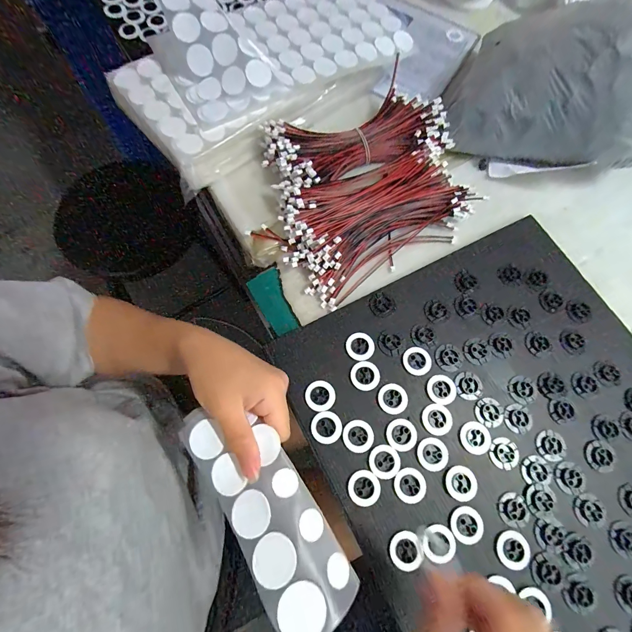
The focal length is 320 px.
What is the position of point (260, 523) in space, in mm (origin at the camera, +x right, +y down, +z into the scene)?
(-38, 140, 217)

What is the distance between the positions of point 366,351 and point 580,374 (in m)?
0.221

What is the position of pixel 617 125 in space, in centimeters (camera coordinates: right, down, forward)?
(31.3, -19.8, 33.4)

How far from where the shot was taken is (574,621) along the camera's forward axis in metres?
0.263

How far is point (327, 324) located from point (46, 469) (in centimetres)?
24.8

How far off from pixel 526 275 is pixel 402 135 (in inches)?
8.80

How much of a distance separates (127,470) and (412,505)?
0.804ft

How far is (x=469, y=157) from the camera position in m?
0.417

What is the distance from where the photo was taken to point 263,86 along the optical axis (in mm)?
375

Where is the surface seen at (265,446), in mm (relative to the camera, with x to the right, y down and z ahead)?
(-37, 96, 237)

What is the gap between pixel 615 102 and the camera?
1.064 ft

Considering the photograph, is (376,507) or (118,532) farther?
(376,507)

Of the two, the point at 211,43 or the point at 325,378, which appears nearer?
the point at 325,378

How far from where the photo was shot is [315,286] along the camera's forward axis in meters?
0.349

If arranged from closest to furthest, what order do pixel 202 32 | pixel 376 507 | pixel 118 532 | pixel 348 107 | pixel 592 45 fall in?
pixel 118 532 → pixel 376 507 → pixel 592 45 → pixel 202 32 → pixel 348 107

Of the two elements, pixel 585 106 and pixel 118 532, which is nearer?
pixel 118 532

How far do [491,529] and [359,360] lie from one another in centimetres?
18.4

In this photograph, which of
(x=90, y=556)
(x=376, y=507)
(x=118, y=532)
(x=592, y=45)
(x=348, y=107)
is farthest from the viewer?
(x=348, y=107)

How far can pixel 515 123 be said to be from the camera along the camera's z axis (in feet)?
1.218

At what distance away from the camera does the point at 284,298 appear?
357mm

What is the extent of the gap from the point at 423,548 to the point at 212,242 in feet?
1.219

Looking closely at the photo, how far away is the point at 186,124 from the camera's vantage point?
37.8cm

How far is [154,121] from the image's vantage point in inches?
14.85
